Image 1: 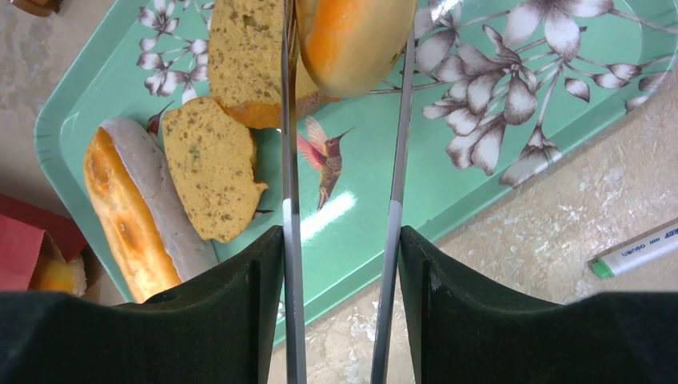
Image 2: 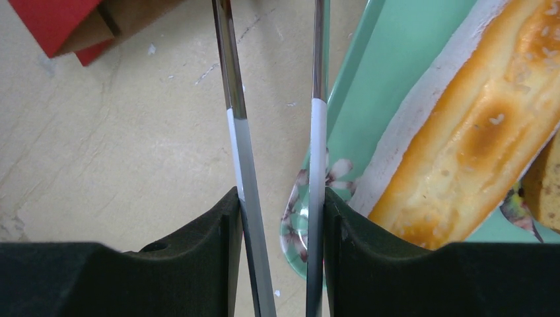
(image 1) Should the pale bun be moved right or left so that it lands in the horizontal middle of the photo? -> right
